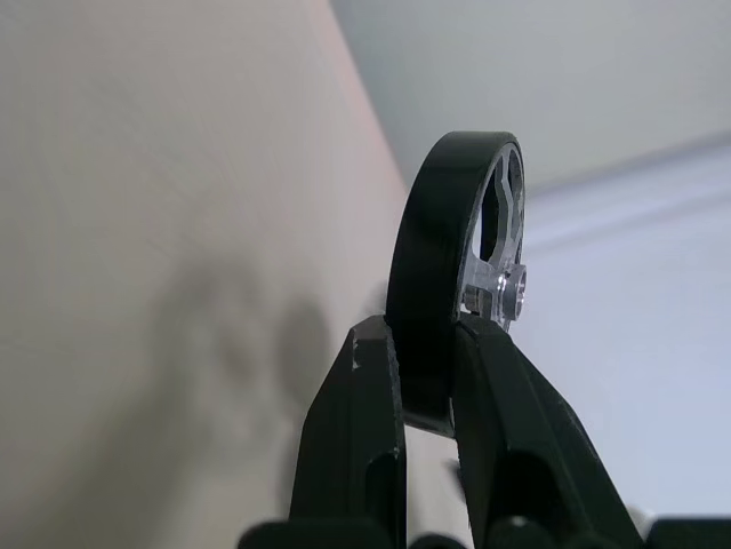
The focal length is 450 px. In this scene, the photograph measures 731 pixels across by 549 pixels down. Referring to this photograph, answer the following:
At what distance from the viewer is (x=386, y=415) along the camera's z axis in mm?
66

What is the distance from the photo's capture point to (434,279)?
0.298 ft

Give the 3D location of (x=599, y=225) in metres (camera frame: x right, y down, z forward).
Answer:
(0.468, -0.104, 0.914)

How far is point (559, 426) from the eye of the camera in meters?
0.067

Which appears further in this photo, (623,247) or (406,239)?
(623,247)

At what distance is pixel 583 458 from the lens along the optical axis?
6.4 centimetres

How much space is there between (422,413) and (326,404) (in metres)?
0.034

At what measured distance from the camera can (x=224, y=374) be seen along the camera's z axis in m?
0.192

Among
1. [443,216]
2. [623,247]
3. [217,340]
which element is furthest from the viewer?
[623,247]

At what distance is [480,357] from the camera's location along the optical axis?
77 millimetres

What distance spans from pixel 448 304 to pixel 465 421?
2.2 cm

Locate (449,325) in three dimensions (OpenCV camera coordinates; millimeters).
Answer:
(16, 10, 89)

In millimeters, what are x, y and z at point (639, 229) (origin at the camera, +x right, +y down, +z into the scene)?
(533, -94, 886)

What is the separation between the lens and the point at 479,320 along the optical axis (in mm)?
91

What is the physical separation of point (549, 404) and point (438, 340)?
26 mm

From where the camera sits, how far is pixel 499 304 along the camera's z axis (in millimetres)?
128

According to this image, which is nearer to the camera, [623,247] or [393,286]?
[393,286]

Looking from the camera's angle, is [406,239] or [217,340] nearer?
[406,239]

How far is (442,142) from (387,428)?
0.238ft

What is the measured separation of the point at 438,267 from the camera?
3.57 inches

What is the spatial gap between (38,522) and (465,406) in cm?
11.0

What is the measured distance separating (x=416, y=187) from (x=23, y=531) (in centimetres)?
12.4

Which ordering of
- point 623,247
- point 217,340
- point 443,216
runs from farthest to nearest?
point 623,247
point 217,340
point 443,216
